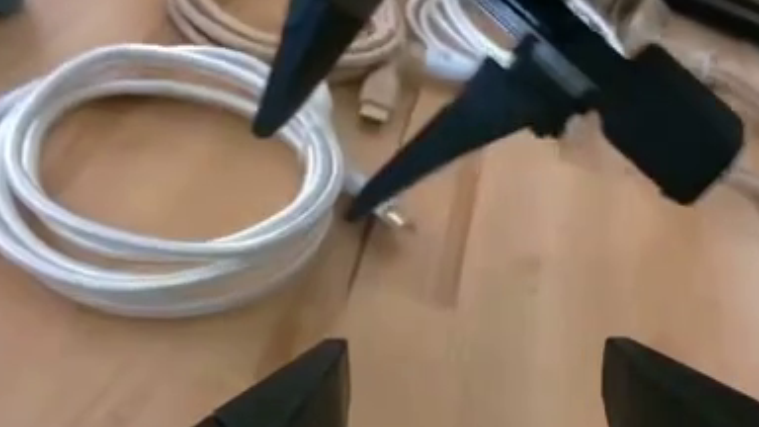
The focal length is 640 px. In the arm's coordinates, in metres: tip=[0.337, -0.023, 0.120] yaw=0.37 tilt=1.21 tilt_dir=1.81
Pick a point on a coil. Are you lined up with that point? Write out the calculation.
Coil: pixel (159, 275)
Where the gripper would land if lowered vertically: below the image
Offset right in the image ≈ -0.074 m
Offset up in the image ≈ 0.092 m
Image right, in the arm's axes = (cos(yaw), sin(yaw)) = (cos(0.37), sin(0.37)) = (0.932, 0.362)
Image up, in the arm's axes = (-sin(yaw), cos(yaw)) = (-0.362, 0.932)
Move = offset right · image right + offset up · image up = -0.074 · (0.932, 0.362) + 0.092 · (-0.362, 0.932) = (-0.102, 0.059) m
Target = tip + move = (0.337, -0.023) + (-0.102, 0.059) = (0.235, 0.036) m
Length of the move = √((-0.102)² + 0.059²) = 0.118 m
Lined up (within 0.02 m)? 0.118 ≥ 0.02, so no
